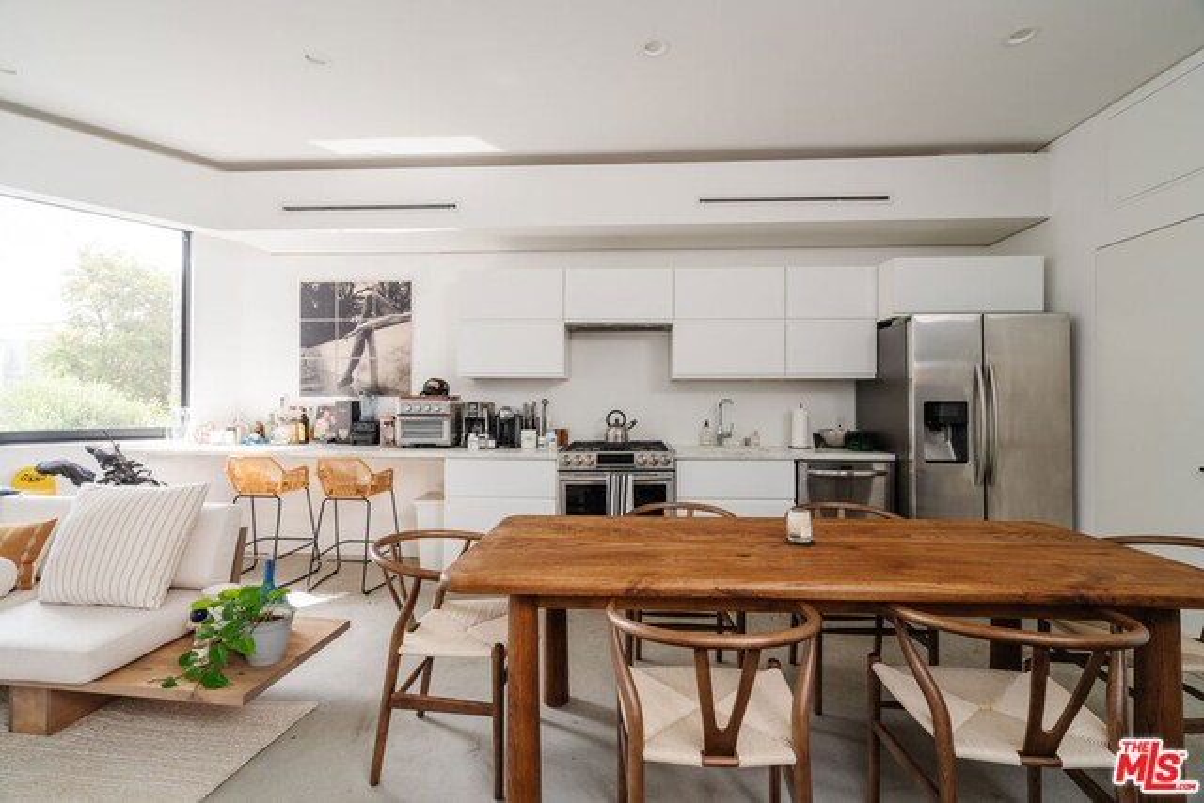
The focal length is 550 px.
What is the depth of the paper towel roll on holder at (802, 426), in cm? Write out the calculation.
Endpoints: (800, 403), (802, 449)
True span ≈ 34.3 cm
Apparent span = √((802 − 800)² + (449 − 403)²) = 46 px
Distance = focal length × true span ÷ apparent span = 550 × 34.3 ÷ 46 = 410.1 cm
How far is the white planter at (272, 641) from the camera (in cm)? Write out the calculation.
Endpoints: (275, 615), (264, 666)
True span ≈ 21.0 cm
Apparent span = √((275 − 264)² + (666 − 615)²) = 52 px
Distance = focal length × true span ÷ apparent span = 550 × 21.0 ÷ 52 = 222.1 cm
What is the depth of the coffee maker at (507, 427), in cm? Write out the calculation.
Endpoints: (509, 406), (508, 448)
True span ≈ 32.6 cm
Apparent span = √((509 − 508)² + (448 − 406)²) = 42 px
Distance = focal length × true span ÷ apparent span = 550 × 32.6 ÷ 42 = 426.9 cm
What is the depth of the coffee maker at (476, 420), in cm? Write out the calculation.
Endpoints: (468, 401), (468, 446)
True span ≈ 34.9 cm
Apparent span = 446 − 401 = 45 px
Distance = focal length × true span ÷ apparent span = 550 × 34.9 ÷ 45 = 426.6 cm
